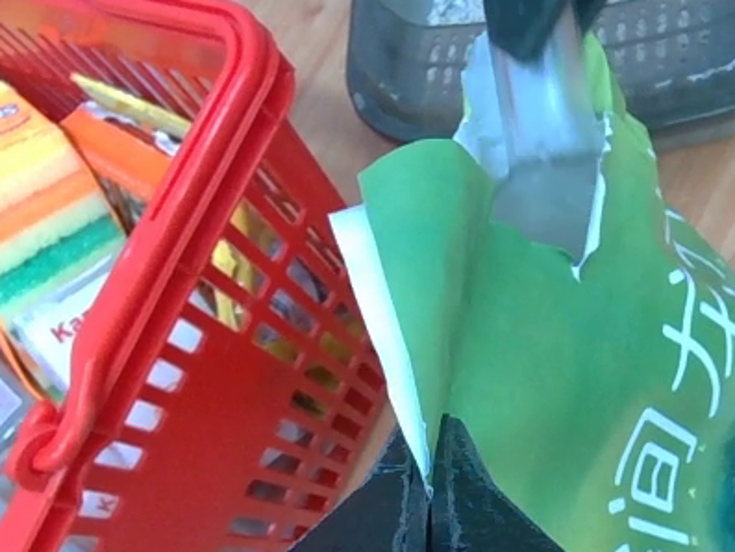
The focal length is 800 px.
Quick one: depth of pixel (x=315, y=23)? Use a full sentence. Along the camera's viewing axis, pixel (x=315, y=23) is 0.592 m out.
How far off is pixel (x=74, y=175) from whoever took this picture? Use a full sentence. In this image, the depth of pixel (x=74, y=175) is roughly 0.396 m.
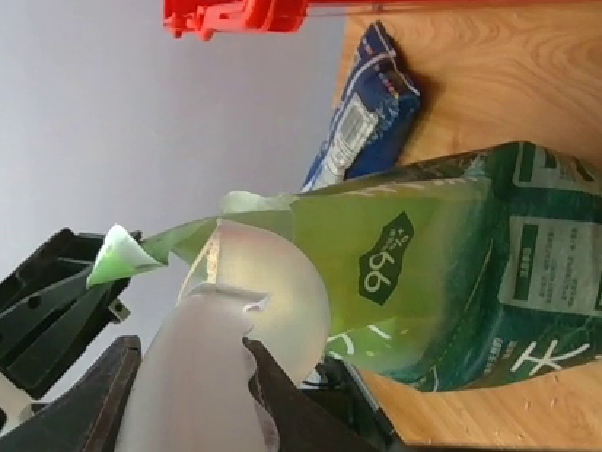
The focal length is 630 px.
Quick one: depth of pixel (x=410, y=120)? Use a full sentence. Along the camera's viewing axis, pixel (x=410, y=120) is 0.631 m out.
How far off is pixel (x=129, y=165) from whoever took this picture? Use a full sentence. In this image, the depth of pixel (x=129, y=165) is roughly 0.875 m.
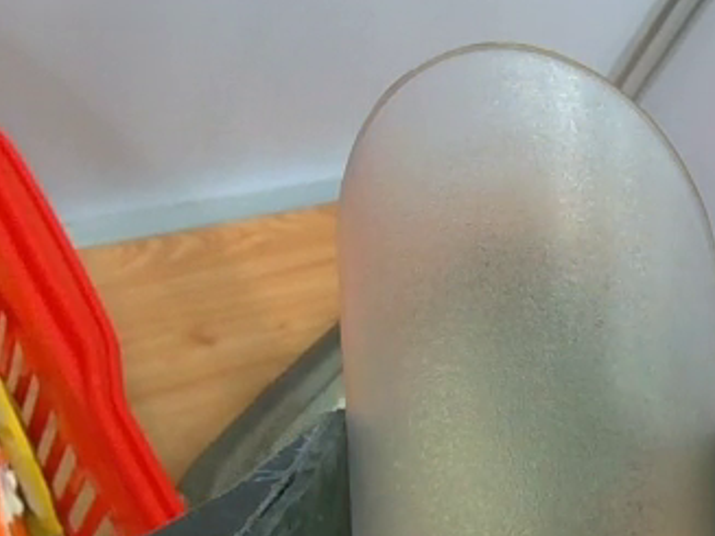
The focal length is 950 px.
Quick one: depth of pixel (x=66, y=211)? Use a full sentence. Along the camera's viewing axis, pixel (x=66, y=211) is 0.691 m out.
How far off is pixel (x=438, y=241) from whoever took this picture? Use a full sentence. In this image, the depth of pixel (x=438, y=241) is roughly 0.135 m.
